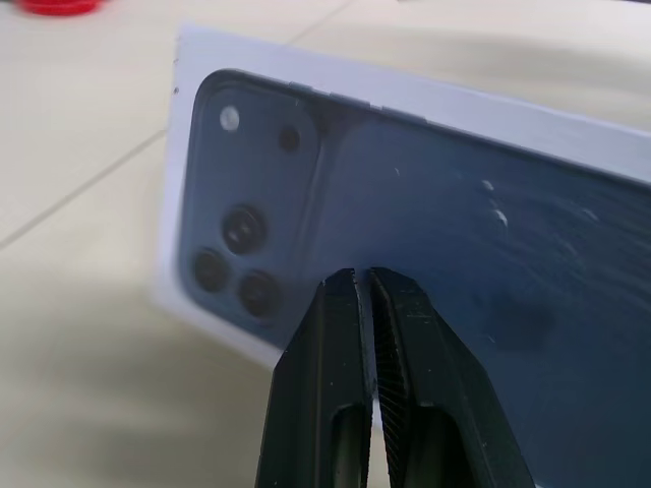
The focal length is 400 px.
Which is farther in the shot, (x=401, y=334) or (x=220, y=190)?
(x=220, y=190)

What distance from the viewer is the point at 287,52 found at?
103 millimetres

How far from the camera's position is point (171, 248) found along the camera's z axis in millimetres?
129

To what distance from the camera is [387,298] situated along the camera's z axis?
0.080m

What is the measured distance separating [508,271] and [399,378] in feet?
0.130

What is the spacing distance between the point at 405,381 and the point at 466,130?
0.055m

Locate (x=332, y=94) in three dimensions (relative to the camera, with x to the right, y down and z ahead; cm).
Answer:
(0.2, -3.7, 9.8)

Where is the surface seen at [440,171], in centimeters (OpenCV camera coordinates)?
(2.6, -1.7, 9.0)

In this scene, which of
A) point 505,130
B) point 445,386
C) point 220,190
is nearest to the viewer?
point 445,386

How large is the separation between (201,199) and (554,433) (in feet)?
0.363

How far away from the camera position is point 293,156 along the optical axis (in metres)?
0.105

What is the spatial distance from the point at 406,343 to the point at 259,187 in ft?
0.208

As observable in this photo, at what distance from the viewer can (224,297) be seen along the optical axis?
0.406 feet

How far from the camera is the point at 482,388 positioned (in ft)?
0.205

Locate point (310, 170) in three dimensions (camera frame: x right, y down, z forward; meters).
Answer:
(-0.004, -0.019, 0.103)

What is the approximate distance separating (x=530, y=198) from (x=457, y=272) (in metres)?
0.022

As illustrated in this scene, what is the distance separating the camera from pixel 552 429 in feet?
0.300

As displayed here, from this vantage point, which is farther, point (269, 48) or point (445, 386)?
point (269, 48)

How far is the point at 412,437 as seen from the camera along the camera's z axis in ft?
0.198

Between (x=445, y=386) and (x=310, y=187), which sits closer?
(x=445, y=386)

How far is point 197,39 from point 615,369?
0.134m

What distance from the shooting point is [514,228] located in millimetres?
86

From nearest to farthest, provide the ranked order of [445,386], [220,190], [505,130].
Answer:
[445,386]
[505,130]
[220,190]
